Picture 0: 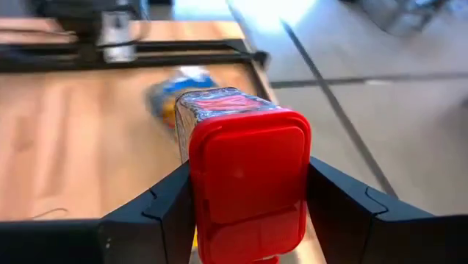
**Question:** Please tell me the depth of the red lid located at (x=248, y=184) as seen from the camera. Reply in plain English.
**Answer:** Along the camera's viewing axis, the red lid located at (x=248, y=184) is 8.8 cm out.

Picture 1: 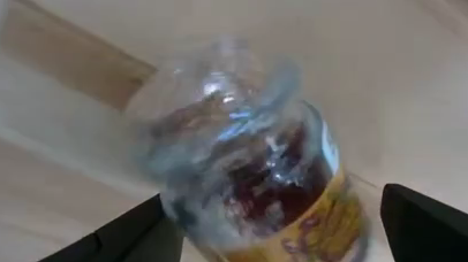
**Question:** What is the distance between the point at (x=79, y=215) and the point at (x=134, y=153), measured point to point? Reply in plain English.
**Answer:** The point at (x=79, y=215) and the point at (x=134, y=153) sit about 3.6 cm from each other.

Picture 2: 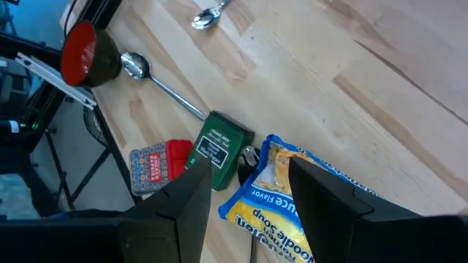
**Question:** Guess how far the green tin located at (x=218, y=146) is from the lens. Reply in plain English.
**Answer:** The z-distance from the camera to the green tin located at (x=218, y=146) is 28.4 cm.

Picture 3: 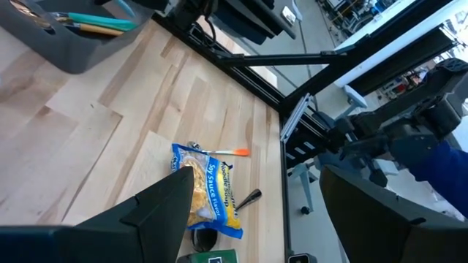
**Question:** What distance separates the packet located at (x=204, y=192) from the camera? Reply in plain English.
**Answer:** From the viewpoint of this photo, the packet located at (x=204, y=192) is 33.8 cm away.

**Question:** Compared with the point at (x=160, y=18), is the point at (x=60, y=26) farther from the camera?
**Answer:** Nope.

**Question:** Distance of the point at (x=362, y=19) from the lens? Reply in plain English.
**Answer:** In camera coordinates, the point at (x=362, y=19) has a depth of 463.4 cm.

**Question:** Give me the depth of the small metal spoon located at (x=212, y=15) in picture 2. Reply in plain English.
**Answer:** From the lens, the small metal spoon located at (x=212, y=15) in picture 2 is about 33.7 cm away.

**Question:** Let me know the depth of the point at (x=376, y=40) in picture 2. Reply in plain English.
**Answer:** The distance between the lens and the point at (x=376, y=40) in picture 2 is 23.4 cm.

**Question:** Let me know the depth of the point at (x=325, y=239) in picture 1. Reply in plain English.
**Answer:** From where the picture was taken, the point at (x=325, y=239) in picture 1 is about 9.3 cm away.

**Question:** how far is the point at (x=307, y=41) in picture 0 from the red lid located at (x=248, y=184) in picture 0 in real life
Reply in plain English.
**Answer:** As the crow flies, the red lid located at (x=248, y=184) in picture 0 to the point at (x=307, y=41) in picture 0 is 251.8 cm.

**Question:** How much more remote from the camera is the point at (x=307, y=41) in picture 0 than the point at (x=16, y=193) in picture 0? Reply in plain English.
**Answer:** From the camera, the point at (x=307, y=41) in picture 0 is more distant than the point at (x=16, y=193) in picture 0 by 196.2 cm.

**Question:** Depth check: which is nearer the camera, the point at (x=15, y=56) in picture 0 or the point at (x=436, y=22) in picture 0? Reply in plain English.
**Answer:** Between the point at (x=15, y=56) in picture 0 and the point at (x=436, y=22) in picture 0, the lens is nearest to the point at (x=15, y=56) in picture 0.

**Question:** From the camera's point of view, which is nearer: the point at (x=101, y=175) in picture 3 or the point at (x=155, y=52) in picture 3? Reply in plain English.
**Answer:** For the point at (x=101, y=175) in picture 3 versus the point at (x=155, y=52) in picture 3, closer to the camera is the point at (x=101, y=175) in picture 3.

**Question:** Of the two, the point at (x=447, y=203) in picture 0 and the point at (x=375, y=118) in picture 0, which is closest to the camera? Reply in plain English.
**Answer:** The nearer to the camera, of the point at (x=447, y=203) in picture 0 and the point at (x=375, y=118) in picture 0, is the point at (x=447, y=203) in picture 0.

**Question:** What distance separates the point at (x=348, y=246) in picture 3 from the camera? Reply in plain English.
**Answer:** The depth of the point at (x=348, y=246) in picture 3 is 8.5 cm.

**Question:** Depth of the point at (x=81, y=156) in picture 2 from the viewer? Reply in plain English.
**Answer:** Measured from the camera, the point at (x=81, y=156) in picture 2 is 203.7 cm away.

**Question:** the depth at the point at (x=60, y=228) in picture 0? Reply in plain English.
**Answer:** Along the camera's viewing axis, the point at (x=60, y=228) in picture 0 is 3.4 cm out.

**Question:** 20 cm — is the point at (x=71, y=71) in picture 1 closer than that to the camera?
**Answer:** Yep.

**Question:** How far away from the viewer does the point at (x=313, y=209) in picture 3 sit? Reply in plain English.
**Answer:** The distance between the camera and the point at (x=313, y=209) in picture 3 comes out to 203.6 cm.

